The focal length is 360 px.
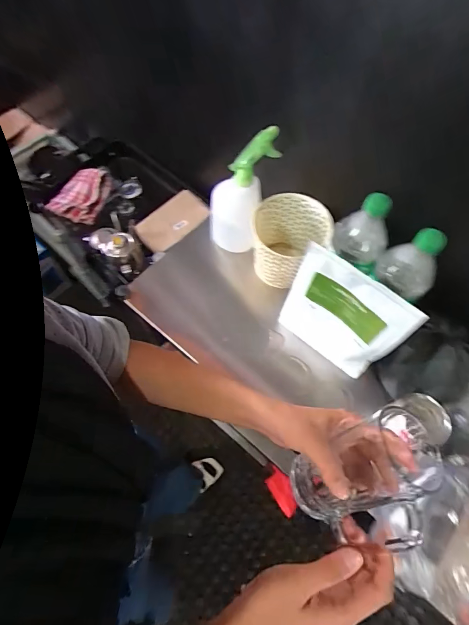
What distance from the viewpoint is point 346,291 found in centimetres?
53.1

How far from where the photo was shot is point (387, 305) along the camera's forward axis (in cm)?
49.6

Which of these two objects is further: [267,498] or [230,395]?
[267,498]

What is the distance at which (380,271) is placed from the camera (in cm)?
58.3

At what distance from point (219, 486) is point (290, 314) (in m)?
0.86

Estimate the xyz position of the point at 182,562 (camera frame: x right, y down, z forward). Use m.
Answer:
(-0.168, 0.815, 1.185)

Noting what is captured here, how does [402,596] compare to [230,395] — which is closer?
[230,395]

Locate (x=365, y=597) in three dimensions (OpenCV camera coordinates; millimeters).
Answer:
(101, 219, 280)

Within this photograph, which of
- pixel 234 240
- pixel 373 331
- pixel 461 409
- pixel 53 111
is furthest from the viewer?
pixel 53 111

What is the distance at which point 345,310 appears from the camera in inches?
22.04

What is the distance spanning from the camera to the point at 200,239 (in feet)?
4.10

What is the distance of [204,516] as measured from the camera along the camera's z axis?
4.052 feet

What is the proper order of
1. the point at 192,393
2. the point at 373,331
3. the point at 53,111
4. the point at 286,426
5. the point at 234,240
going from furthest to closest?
the point at 53,111 > the point at 234,240 > the point at 373,331 > the point at 192,393 > the point at 286,426

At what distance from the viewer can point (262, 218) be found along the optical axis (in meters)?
0.73

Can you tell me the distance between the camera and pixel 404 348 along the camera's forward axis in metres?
0.64

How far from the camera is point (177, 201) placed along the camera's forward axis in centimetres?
91.1

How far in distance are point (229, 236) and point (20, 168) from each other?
3.058 feet

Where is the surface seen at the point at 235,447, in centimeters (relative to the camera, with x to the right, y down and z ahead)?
(0.2, 48.6, 131.1)

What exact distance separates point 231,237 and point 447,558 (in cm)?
63.2

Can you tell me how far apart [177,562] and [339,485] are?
1.15 m

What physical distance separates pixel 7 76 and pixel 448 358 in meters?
1.49

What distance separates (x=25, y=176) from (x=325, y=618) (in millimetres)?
1380

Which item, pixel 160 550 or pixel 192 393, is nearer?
pixel 192 393
